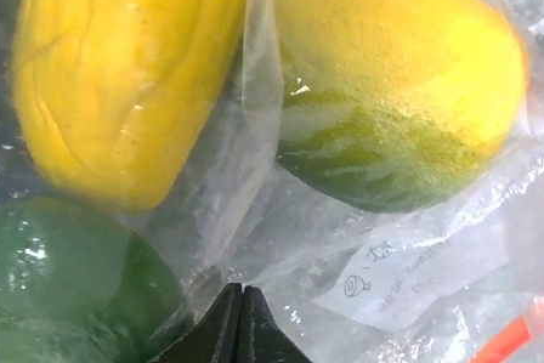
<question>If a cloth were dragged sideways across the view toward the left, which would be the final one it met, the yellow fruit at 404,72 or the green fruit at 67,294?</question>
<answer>the green fruit</answer>
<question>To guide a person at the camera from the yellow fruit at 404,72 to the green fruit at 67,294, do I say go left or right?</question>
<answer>left</answer>
